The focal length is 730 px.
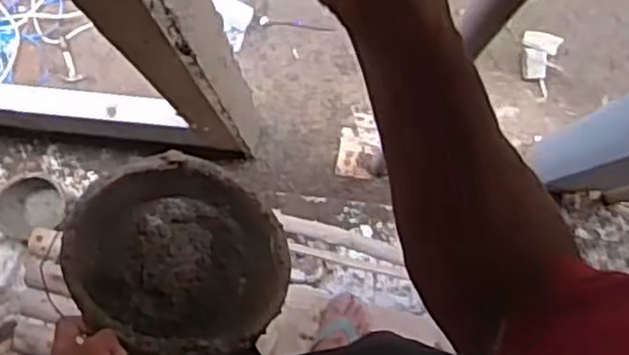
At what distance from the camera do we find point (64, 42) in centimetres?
264.3

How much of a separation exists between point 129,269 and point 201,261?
85 mm

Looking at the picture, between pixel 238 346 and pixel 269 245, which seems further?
pixel 269 245

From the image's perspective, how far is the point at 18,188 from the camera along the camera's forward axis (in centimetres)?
238.7

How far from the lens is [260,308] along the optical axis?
794 millimetres

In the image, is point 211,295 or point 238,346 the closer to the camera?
point 238,346

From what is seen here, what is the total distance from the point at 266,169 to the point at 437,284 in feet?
6.934

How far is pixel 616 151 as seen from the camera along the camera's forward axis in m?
1.808

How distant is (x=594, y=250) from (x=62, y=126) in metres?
1.882

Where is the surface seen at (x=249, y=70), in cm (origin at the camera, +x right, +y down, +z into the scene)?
(-22.5, -36.9, 251.4)

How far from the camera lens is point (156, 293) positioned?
0.829 m

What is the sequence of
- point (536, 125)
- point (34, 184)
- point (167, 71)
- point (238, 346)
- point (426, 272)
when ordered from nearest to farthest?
point (426, 272) → point (238, 346) → point (167, 71) → point (34, 184) → point (536, 125)

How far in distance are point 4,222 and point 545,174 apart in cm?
174.3

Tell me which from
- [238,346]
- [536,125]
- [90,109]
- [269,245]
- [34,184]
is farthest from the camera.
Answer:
[536,125]

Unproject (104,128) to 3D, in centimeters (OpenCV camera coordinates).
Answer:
(-63.1, -14.7, 216.0)

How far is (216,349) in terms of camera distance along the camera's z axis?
29.04 inches

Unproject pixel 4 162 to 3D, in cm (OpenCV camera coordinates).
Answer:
(-106.2, -5.1, 243.9)

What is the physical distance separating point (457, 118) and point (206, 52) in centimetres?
104.6

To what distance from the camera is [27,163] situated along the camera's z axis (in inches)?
96.14

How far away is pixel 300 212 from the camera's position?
8.303 ft

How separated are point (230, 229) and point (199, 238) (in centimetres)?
3.8

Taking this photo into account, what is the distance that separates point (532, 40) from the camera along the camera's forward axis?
268.7cm

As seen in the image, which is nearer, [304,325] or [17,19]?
[304,325]
